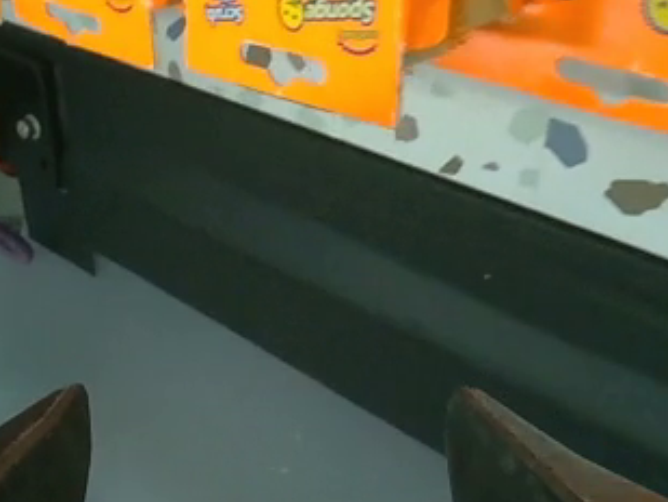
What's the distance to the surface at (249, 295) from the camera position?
Looks like 381 mm.
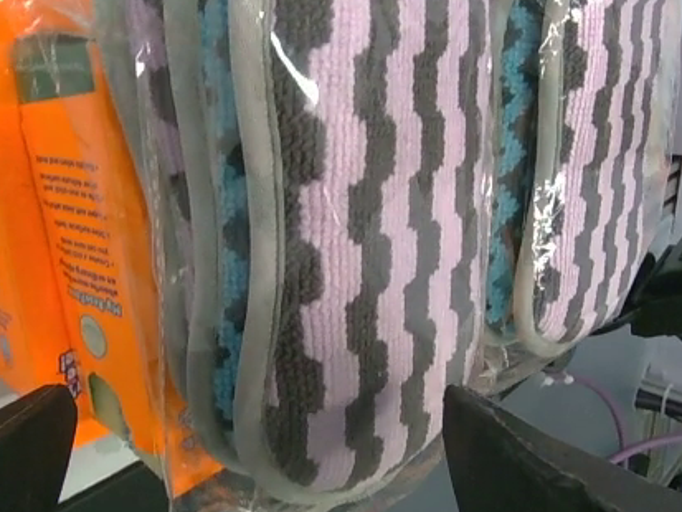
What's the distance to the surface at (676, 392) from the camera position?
Looks like 843 mm.
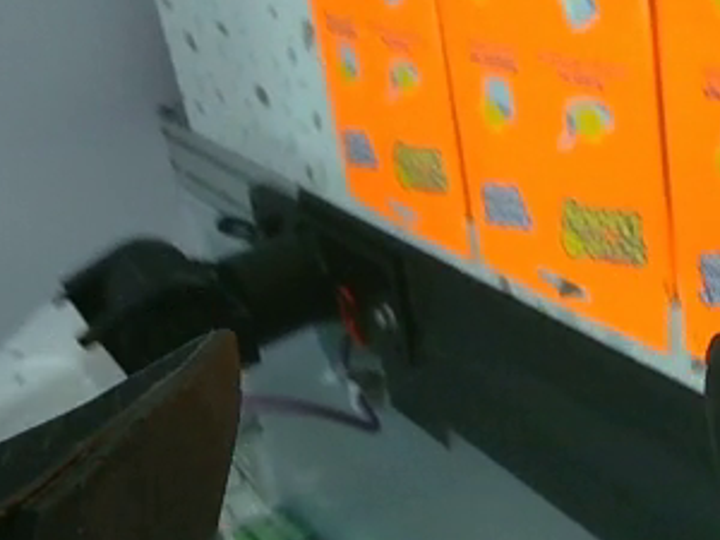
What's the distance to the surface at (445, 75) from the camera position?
Looks like 339 mm.
